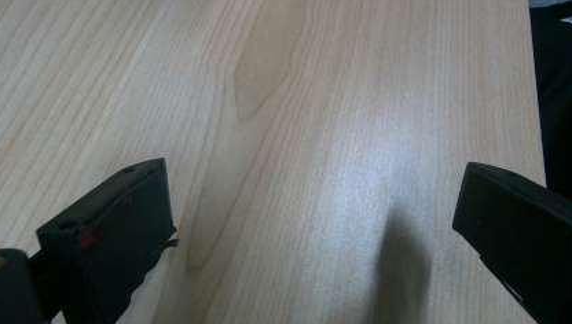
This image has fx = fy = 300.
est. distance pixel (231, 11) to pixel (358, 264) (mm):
126
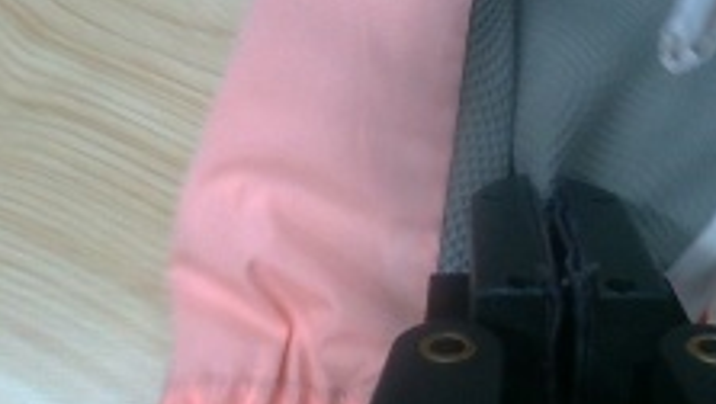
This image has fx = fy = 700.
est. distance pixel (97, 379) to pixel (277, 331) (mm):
45
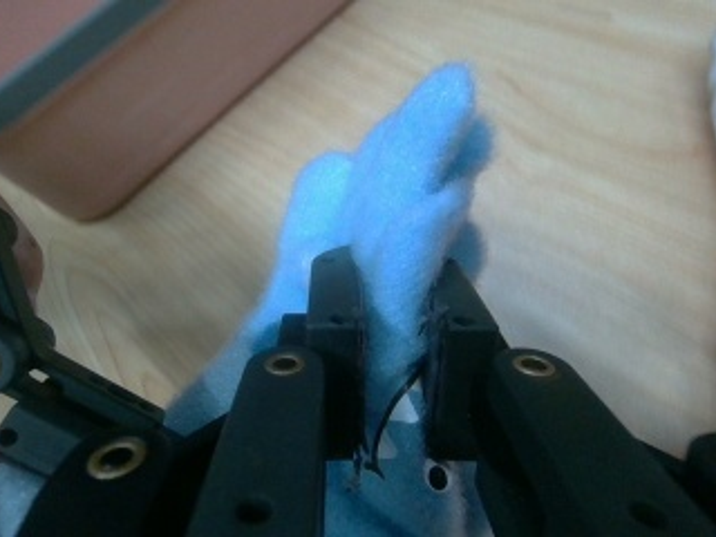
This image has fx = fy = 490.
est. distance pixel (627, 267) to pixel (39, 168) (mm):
260
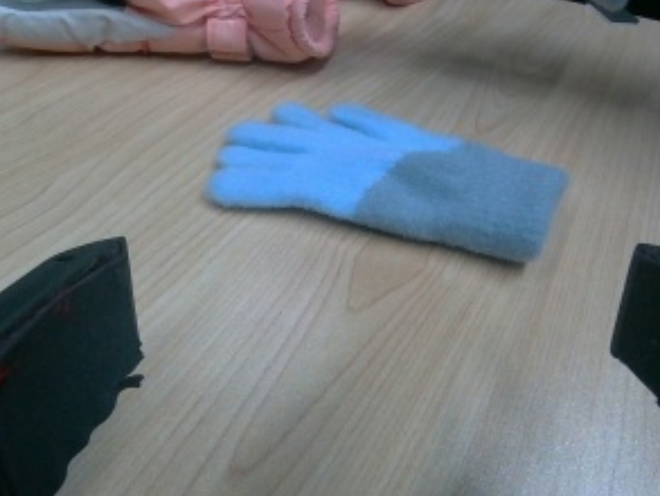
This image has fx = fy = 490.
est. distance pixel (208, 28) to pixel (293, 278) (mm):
163
